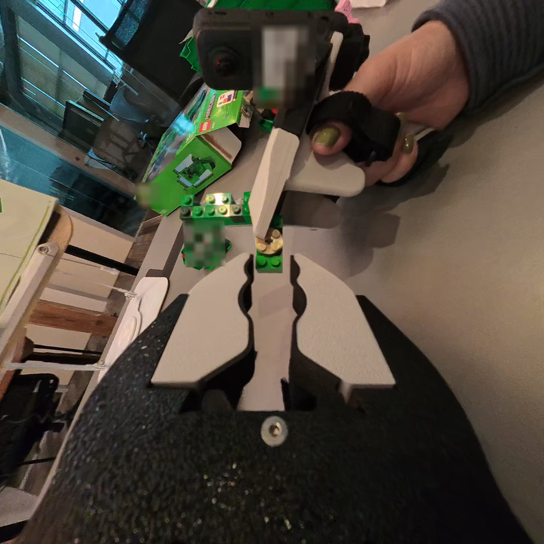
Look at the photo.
Estimate depth: the spot at 2,57.
Answer:
3.60 m.
How far off is the spot at 4,80 from whoever took this picture?
Answer:
3.61 m.
Calculate the distance from the spot at 330,108 to the spot at 413,279.
Answer:
0.11 m.
